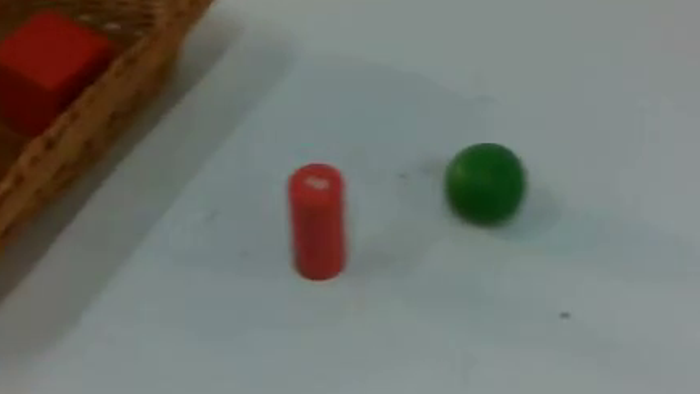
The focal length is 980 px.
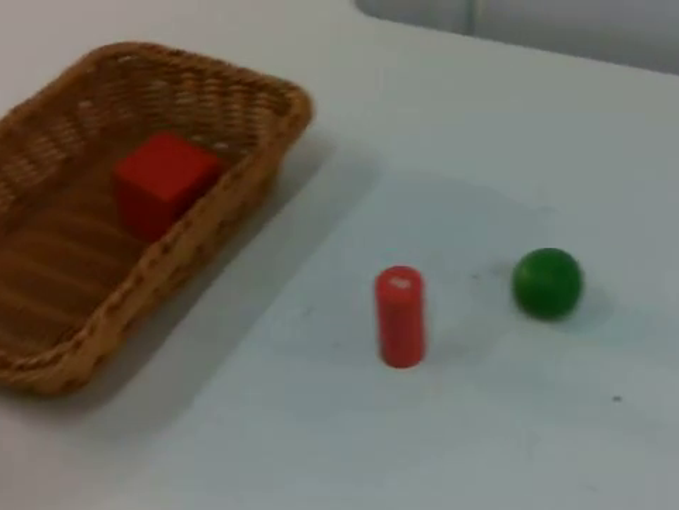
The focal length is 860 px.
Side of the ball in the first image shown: right.
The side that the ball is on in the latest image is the right.
